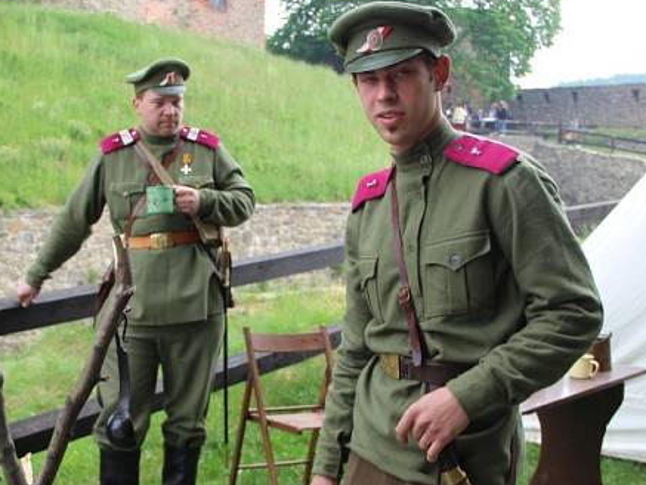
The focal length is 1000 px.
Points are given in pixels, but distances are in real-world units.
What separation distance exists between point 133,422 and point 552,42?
3468cm

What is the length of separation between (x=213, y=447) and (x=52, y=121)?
1209 centimetres

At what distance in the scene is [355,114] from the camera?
24.3m

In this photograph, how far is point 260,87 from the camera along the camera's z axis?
23419 mm

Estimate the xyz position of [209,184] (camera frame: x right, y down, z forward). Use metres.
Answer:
(-0.49, -0.25, 4.35)

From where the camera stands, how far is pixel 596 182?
28463mm

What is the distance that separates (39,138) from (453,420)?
1491 cm

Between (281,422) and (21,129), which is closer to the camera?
(281,422)

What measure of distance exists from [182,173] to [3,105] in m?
13.3

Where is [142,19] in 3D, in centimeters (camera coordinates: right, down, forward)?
(-573, -706, 3197)

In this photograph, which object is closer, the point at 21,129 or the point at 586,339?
the point at 586,339

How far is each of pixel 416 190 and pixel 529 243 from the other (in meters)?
0.31

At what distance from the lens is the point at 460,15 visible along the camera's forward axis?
35499 mm

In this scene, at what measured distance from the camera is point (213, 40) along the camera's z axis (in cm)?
2796

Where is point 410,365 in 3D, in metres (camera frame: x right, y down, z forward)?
(0.19, 0.27, 2.22)

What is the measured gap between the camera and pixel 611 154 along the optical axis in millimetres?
28302

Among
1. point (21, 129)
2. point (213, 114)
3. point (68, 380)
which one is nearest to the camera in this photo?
point (68, 380)

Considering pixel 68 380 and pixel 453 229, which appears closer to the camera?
pixel 453 229

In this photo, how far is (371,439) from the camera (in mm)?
2261

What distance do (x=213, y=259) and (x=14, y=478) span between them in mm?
2931

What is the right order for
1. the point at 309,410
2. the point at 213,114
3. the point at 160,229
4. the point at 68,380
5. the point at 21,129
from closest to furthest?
the point at 160,229 → the point at 309,410 → the point at 68,380 → the point at 21,129 → the point at 213,114

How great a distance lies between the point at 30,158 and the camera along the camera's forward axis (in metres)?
15.3

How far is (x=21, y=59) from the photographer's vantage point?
18.6m
